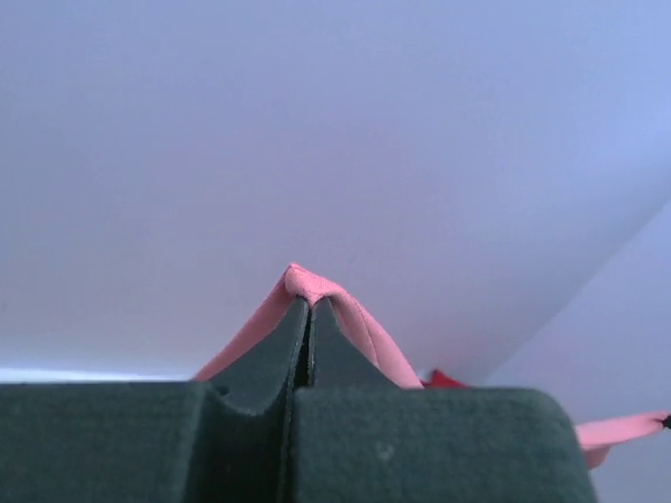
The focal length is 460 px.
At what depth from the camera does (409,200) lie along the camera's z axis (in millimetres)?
662

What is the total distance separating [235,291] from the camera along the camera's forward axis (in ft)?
2.22

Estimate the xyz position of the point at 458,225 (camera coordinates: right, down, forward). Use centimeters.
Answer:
(19.5, -4.2, 72.5)

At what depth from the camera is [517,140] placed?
643mm

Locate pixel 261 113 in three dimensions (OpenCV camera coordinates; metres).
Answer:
(-0.083, -0.154, 0.507)

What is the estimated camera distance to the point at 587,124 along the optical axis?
0.66 meters

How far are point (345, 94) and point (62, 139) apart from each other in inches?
12.04

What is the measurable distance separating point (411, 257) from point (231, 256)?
11.44 inches

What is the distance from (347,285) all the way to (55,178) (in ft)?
1.42

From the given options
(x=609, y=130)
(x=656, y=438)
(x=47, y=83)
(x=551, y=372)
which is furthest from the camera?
(x=551, y=372)

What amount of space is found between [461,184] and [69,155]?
507 millimetres

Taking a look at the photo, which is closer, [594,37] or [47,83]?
[47,83]

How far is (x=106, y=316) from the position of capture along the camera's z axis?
63.3cm

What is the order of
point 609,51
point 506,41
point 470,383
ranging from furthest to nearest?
point 470,383 > point 609,51 > point 506,41

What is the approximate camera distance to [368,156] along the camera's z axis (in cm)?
59.0

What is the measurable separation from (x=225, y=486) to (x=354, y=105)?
0.53m

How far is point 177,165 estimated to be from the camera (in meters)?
0.52

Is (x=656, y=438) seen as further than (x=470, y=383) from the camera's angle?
No

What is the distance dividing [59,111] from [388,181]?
393mm

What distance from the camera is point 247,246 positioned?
0.63 m

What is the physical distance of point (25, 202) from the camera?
0.49m

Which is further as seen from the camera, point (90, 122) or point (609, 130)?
point (609, 130)

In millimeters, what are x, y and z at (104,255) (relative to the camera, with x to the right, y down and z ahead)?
(-292, 5, 569)
